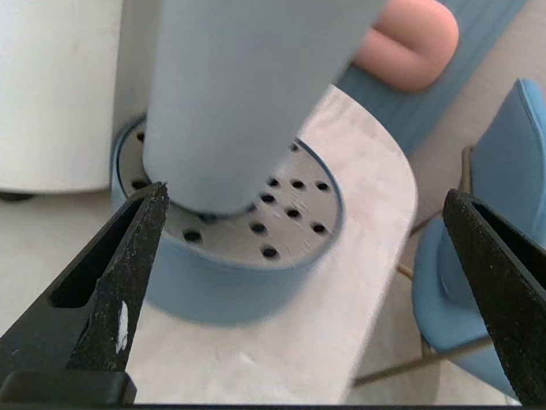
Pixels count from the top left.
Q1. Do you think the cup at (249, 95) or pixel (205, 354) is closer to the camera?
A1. The cup at (249, 95).

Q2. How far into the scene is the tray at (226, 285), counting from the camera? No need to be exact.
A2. 18 centimetres.

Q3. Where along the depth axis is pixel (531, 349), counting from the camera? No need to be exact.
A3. 8 centimetres.

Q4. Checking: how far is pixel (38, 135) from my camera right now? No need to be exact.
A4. 17 centimetres.

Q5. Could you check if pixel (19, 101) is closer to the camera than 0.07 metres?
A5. No.

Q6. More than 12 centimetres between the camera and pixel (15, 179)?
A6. Yes.

